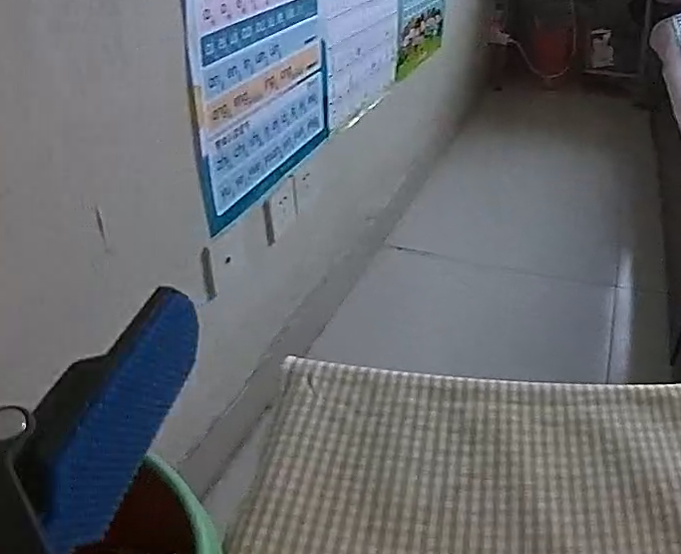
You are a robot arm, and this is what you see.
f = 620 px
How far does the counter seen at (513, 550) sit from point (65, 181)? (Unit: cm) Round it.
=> About 54 centimeters.
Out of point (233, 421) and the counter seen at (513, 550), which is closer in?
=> That's the counter seen at (513, 550).
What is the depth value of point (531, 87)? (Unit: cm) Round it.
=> Maybe 250 centimeters.
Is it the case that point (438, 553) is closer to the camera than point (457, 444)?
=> Yes
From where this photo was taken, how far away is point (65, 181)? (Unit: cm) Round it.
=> The depth is 60 centimeters.
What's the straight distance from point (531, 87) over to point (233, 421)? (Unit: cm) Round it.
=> Just about 209 centimeters.
